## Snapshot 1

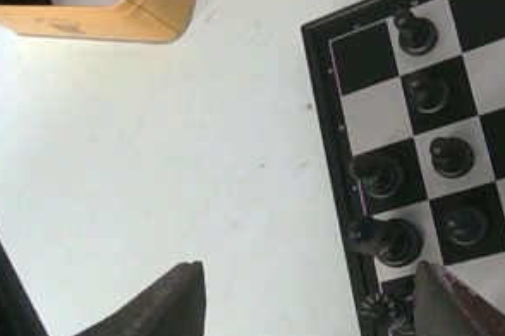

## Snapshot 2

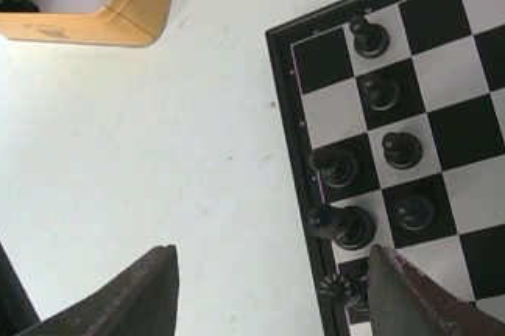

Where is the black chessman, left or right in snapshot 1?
right
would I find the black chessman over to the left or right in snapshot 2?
right
